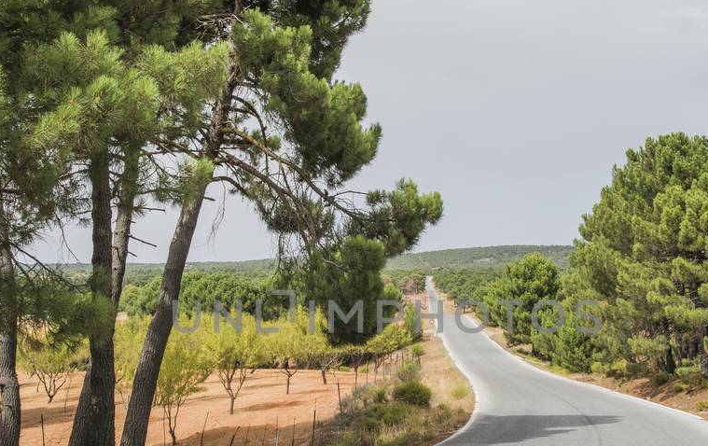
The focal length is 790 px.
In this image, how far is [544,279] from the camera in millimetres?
60443

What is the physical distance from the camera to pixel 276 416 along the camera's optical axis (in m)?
31.3

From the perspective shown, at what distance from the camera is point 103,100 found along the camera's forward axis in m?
7.75

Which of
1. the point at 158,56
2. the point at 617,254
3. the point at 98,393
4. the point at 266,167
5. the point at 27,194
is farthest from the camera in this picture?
the point at 617,254

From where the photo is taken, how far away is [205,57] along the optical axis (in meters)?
10.7

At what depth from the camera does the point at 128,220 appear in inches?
502

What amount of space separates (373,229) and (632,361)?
2568 cm

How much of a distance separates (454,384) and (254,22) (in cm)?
2438

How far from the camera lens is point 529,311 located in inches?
2386

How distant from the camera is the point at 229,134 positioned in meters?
13.9

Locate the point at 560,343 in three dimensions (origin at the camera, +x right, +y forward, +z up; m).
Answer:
(11.95, 45.05, -7.01)

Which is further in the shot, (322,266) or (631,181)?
(631,181)

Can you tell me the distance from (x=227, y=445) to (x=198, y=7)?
52.2 feet

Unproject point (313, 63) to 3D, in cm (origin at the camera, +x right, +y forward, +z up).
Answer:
(-72, 1514, 289)

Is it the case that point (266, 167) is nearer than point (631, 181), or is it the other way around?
point (266, 167)

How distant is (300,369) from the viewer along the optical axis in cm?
6382

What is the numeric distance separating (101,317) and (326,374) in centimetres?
4770

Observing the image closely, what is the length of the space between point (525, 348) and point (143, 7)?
6108cm

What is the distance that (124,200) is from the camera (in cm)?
956

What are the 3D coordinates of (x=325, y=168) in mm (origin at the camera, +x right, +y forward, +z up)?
(-485, 14011, 911)

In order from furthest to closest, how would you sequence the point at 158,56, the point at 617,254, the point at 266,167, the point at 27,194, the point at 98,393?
1. the point at 617,254
2. the point at 266,167
3. the point at 98,393
4. the point at 158,56
5. the point at 27,194

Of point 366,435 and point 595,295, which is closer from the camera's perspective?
point 366,435

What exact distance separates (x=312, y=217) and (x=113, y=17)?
16.5 feet
